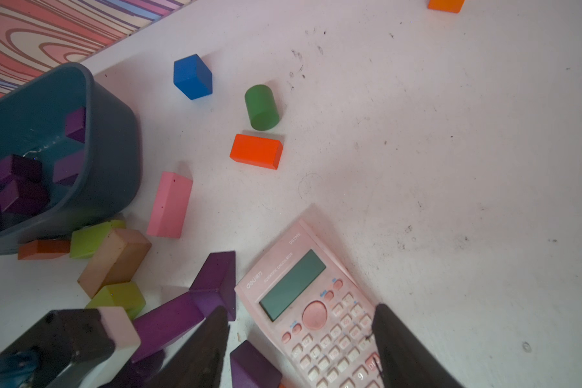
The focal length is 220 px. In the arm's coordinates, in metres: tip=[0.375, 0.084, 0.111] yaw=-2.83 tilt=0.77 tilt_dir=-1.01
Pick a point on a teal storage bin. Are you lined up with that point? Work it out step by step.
Teal storage bin: pixel (104, 166)
Where the gripper would land if lowered straight down: (325, 291)
Error right in the image ≈ -0.213 m
Error up in the image ≈ 0.104 m
Image right, in the arm's axes = (cos(yaw), sin(yaw)) = (cos(-2.83), sin(-2.83)) = (-0.952, -0.307)
Image up, in the arm's axes = (-sin(yaw), cos(yaw)) = (0.307, -0.952)
Move = error right × image right + error up × image up = -0.213 × (-0.952, -0.307) + 0.104 × (0.307, -0.952) = (0.235, -0.034) m
Goal = tip + move = (0.375, 0.084) + (0.235, -0.034) = (0.610, 0.050) m
Length of the move = √(0.235² + (-0.034)²) = 0.237 m
Lined up (within 0.02 m)? 0.237 ≥ 0.02, so no
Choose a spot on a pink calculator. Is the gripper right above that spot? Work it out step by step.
Pink calculator: pixel (302, 298)
Where the gripper would land if lowered straight down: (325, 291)
Error right in the image ≈ -0.020 m
Error up in the image ≈ -0.005 m
Image right, in the arm's axes = (cos(yaw), sin(yaw)) = (cos(-2.83), sin(-2.83)) = (-0.952, -0.307)
Image up, in the arm's axes = (-sin(yaw), cos(yaw)) = (0.307, -0.952)
Move = error right × image right + error up × image up = -0.020 × (-0.952, -0.307) + (-0.005) × (0.307, -0.952) = (0.018, 0.011) m
Goal = tip + move = (0.375, 0.084) + (0.018, 0.011) = (0.393, 0.095) m
Length of the move = √(0.018² + 0.011²) = 0.021 m
Lined up (within 0.02 m)? 0.021 ≥ 0.02, so no
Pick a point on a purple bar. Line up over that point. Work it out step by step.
Purple bar: pixel (167, 322)
Where the gripper would land if lowered straight down: (325, 291)
Error right in the image ≈ -0.143 m
Error up in the image ≈ -0.029 m
Image right, in the arm's axes = (cos(yaw), sin(yaw)) = (cos(-2.83), sin(-2.83)) = (-0.952, -0.307)
Image up, in the arm's axes = (-sin(yaw), cos(yaw)) = (0.307, -0.952)
Move = error right × image right + error up × image up = -0.143 × (-0.952, -0.307) + (-0.029) × (0.307, -0.952) = (0.127, 0.072) m
Goal = tip + move = (0.375, 0.084) + (0.127, 0.072) = (0.502, 0.156) m
Length of the move = √(0.127² + 0.072²) = 0.146 m
Already lined up (within 0.02 m)? 0.146 ≥ 0.02, so no
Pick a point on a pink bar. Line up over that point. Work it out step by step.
Pink bar: pixel (167, 214)
Where the gripper would land if lowered straight down: (325, 291)
Error right in the image ≈ -0.156 m
Error up in the image ≈ 0.062 m
Image right, in the arm's axes = (cos(yaw), sin(yaw)) = (cos(-2.83), sin(-2.83)) = (-0.952, -0.307)
Image up, in the arm's axes = (-sin(yaw), cos(yaw)) = (0.307, -0.952)
Move = error right × image right + error up × image up = -0.156 × (-0.952, -0.307) + 0.062 × (0.307, -0.952) = (0.168, -0.011) m
Goal = tip + move = (0.375, 0.084) + (0.168, -0.011) = (0.543, 0.073) m
Length of the move = √(0.168² + (-0.011)²) = 0.168 m
Already lined up (within 0.02 m)? 0.168 ≥ 0.02, so no
